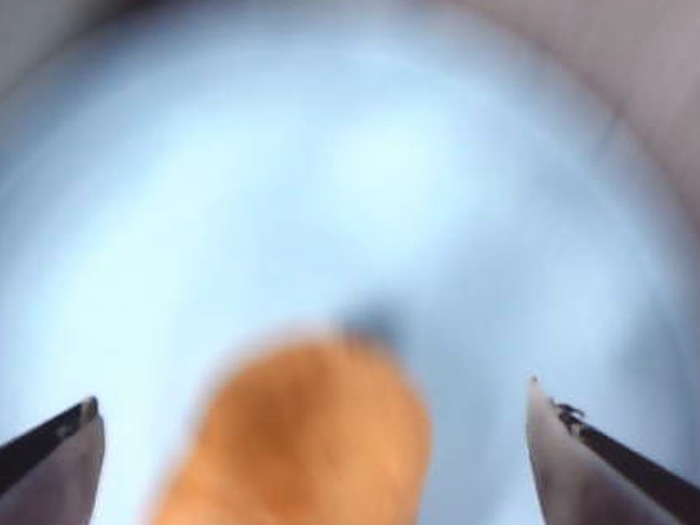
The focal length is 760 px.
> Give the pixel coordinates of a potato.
<290, 510>
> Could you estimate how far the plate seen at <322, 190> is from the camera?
21.1 cm.
